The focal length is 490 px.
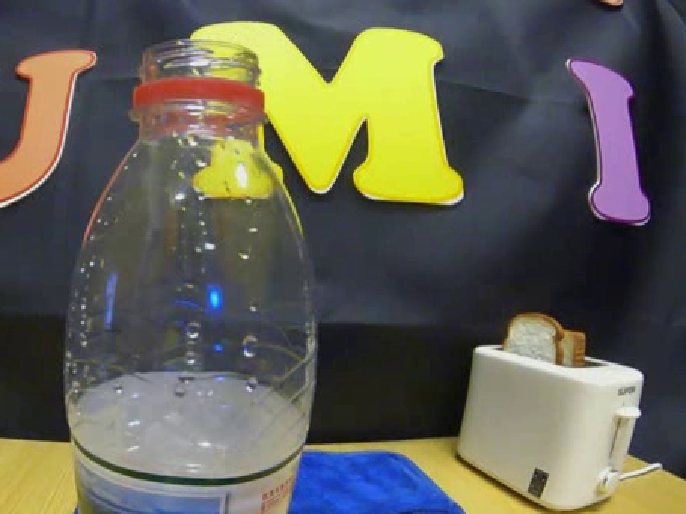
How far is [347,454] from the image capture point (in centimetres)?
46.1

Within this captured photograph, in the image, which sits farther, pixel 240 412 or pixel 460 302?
pixel 460 302

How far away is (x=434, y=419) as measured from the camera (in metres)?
0.58

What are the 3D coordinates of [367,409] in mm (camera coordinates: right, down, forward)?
(35, 203, 554)

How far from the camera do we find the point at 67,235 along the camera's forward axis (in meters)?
0.48

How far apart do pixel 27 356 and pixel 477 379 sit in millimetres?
516

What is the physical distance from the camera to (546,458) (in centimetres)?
38.8

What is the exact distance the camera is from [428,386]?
0.58 metres

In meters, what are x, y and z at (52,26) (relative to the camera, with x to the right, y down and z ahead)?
(-0.364, -0.409, 0.532)

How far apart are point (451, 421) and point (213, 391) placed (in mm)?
570

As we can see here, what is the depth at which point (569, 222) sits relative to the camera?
0.65 meters

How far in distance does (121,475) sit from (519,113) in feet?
2.37

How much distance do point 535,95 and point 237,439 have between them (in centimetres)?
75.3

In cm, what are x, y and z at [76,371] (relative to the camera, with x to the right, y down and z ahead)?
(-5.6, 2.7, 8.8)

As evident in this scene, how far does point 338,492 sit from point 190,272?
364 millimetres

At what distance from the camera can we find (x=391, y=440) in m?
0.57

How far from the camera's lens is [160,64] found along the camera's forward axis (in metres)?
0.10

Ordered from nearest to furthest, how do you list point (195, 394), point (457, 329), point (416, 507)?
point (195, 394) → point (416, 507) → point (457, 329)

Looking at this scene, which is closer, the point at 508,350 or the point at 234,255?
the point at 234,255

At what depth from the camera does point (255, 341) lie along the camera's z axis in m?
0.09

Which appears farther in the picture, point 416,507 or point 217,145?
point 416,507

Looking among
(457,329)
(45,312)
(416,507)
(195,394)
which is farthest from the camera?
(457,329)

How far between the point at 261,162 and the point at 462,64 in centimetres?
65.2
